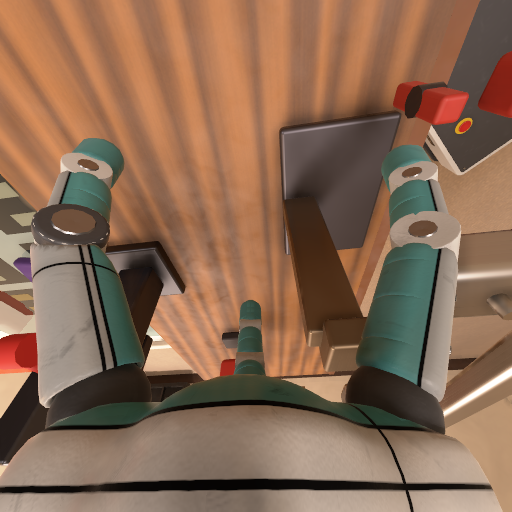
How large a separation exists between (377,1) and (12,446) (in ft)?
1.439

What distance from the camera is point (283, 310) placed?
1.582 ft

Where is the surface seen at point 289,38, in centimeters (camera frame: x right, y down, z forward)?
(2.8, -18.2, 18.1)

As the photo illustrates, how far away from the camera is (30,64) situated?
0.190 metres

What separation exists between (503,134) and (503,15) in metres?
0.350

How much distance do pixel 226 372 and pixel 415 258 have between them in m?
0.504

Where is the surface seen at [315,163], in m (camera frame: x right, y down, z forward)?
(0.066, -0.103, 0.239)

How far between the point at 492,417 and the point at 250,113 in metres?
4.028

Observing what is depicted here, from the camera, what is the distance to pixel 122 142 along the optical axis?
23.5cm

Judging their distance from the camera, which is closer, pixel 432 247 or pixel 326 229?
pixel 432 247

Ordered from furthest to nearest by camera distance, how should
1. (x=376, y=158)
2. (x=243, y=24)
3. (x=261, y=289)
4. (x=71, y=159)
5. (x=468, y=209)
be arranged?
(x=468, y=209)
(x=261, y=289)
(x=376, y=158)
(x=243, y=24)
(x=71, y=159)

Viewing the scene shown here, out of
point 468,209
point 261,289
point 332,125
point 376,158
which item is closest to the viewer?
point 332,125

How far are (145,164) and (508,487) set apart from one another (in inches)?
155.34

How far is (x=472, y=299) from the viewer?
0.256 feet

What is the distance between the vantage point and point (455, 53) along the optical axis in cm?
18.8

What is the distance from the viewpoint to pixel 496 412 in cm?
248.0

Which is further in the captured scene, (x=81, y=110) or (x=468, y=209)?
(x=468, y=209)

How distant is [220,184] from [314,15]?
169 millimetres

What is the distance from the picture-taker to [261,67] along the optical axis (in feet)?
0.634

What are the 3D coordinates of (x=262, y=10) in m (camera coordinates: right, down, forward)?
(0.005, -0.193, 0.169)

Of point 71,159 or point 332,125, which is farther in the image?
point 332,125

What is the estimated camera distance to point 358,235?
12.29 inches

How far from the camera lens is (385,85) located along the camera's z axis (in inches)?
8.00
